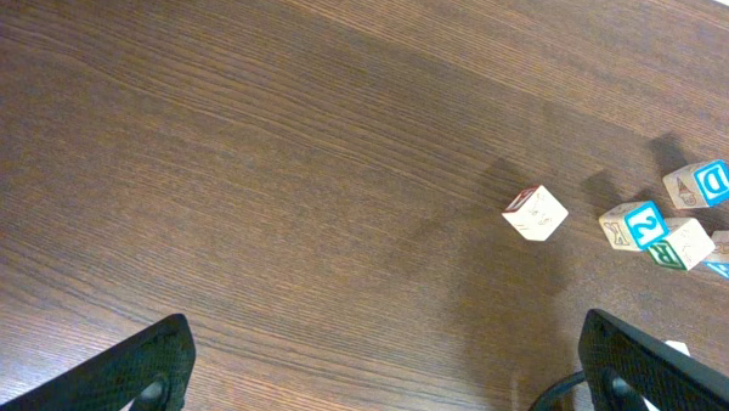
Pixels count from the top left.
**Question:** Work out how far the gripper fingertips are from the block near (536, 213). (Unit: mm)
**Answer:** 227

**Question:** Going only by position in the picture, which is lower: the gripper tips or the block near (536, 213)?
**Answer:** the gripper tips

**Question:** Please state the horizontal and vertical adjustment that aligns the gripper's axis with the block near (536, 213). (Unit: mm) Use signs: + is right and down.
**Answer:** 109, 69

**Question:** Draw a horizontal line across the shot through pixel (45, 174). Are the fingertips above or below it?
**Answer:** below

